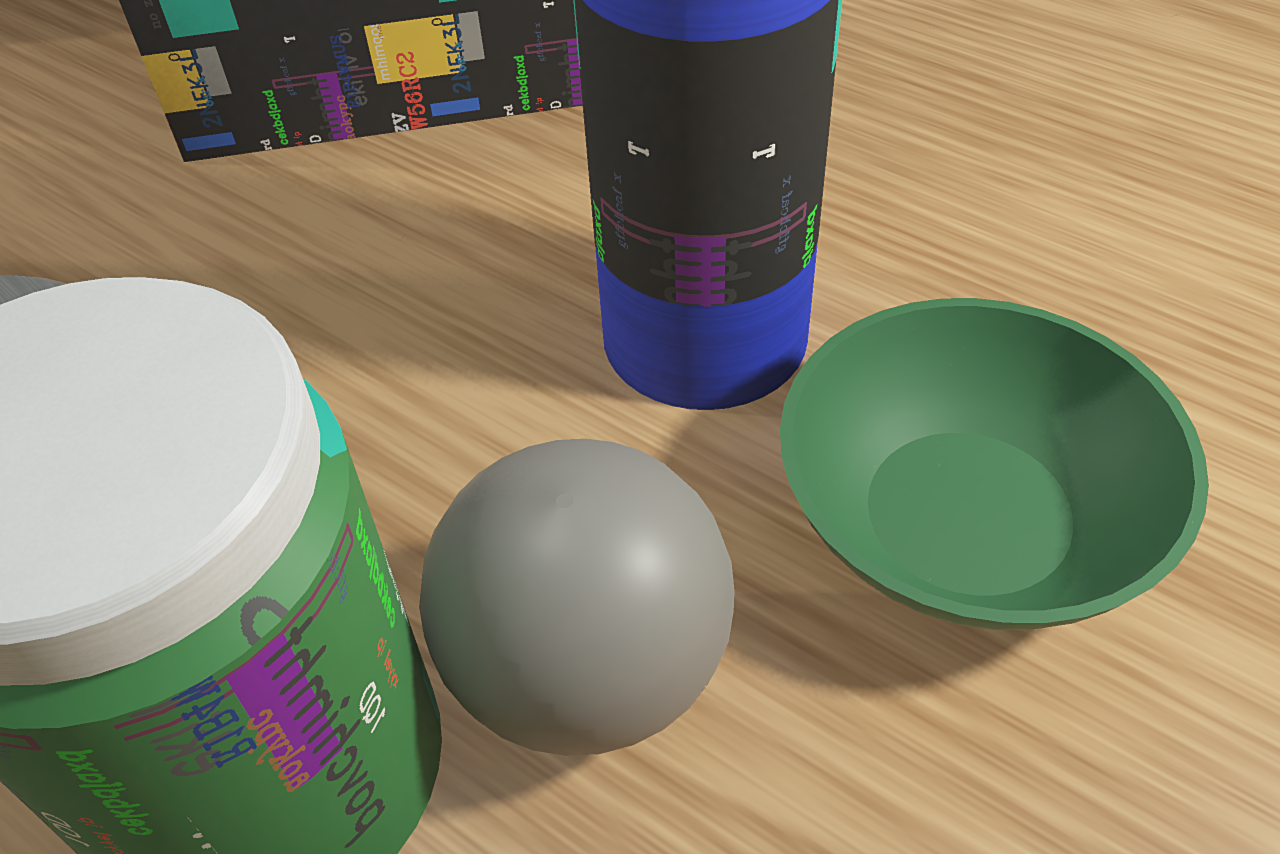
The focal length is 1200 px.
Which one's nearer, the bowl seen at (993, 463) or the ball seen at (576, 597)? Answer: The ball.
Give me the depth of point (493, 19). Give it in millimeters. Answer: About 395 millimetres.
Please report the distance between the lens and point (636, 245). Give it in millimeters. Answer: About 295 millimetres.
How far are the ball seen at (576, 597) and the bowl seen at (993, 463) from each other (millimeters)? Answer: About 138 millimetres.
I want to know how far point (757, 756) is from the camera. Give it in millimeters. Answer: About 267 millimetres.
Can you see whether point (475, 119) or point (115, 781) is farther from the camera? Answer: Point (475, 119).
